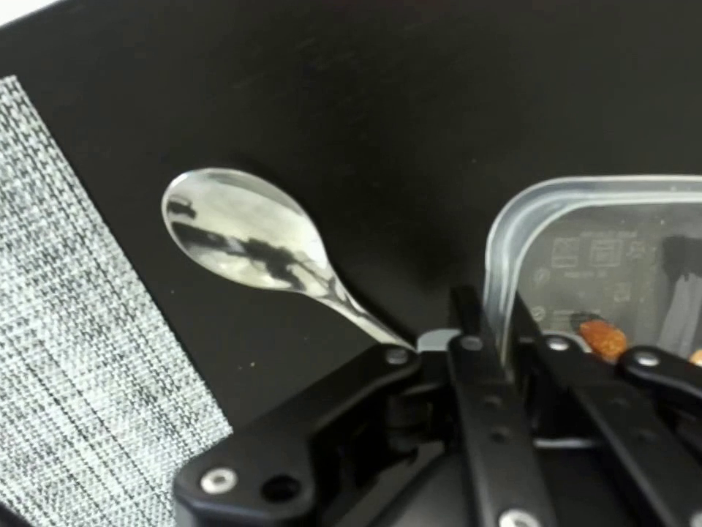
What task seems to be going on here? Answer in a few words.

Picking up a metal spoon

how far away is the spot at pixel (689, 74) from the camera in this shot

~17.2 cm

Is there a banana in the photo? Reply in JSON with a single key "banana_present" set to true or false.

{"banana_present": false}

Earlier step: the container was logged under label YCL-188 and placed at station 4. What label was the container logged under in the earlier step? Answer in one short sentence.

The container was logged under label YCL-188.

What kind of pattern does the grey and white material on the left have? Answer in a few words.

A woven, speckled pattern

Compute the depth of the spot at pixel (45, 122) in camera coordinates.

~16.3 cm

